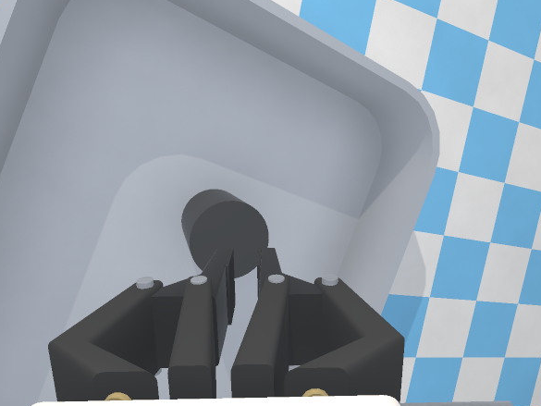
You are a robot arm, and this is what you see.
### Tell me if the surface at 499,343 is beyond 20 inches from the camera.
no

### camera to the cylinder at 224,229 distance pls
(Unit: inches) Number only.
6.8

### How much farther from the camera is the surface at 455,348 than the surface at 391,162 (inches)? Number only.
2.7

